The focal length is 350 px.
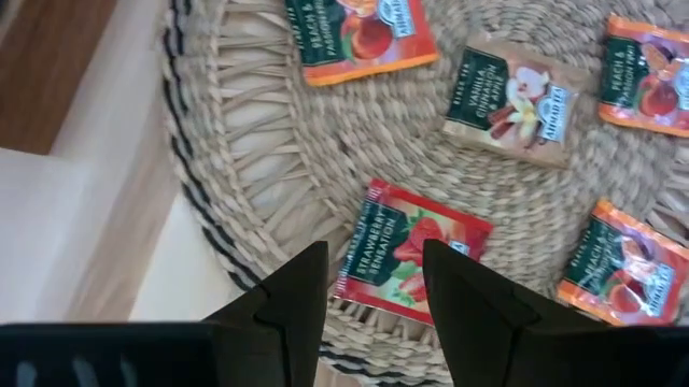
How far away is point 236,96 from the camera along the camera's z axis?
0.602 feet

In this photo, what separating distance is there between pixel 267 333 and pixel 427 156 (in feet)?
0.53

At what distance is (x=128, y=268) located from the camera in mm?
178

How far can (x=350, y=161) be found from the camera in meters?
0.19

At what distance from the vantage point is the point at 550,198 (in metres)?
0.21

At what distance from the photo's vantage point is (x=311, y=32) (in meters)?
0.18

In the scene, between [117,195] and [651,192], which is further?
[651,192]

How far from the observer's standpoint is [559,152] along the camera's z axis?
198 mm

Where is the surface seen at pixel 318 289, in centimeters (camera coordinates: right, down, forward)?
(-0.7, 2.3, 8.6)

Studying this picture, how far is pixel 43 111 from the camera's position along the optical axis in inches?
6.45

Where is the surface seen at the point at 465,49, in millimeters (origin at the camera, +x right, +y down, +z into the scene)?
(67, -83, 195)

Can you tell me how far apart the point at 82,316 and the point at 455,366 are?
0.18 m

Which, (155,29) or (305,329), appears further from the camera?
(155,29)

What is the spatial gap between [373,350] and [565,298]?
0.385ft

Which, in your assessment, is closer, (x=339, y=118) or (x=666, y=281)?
(x=339, y=118)

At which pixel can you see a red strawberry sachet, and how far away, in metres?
(410,256), 0.193 metres

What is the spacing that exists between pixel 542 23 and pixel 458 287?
0.20 meters

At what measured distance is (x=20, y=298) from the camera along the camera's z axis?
0.561ft

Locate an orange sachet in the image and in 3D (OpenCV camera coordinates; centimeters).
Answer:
[361, 39], at (0.8, -8.5, 18.7)
